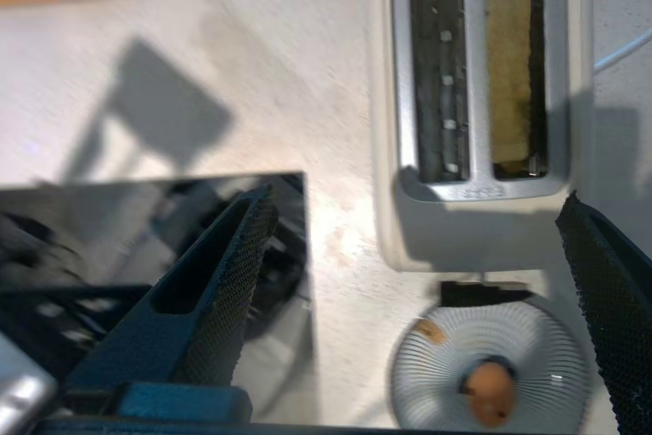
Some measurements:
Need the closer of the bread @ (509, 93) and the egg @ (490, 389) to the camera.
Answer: the bread
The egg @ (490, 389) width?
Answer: about 0.049 m
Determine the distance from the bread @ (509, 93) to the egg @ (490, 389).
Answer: about 0.267 m
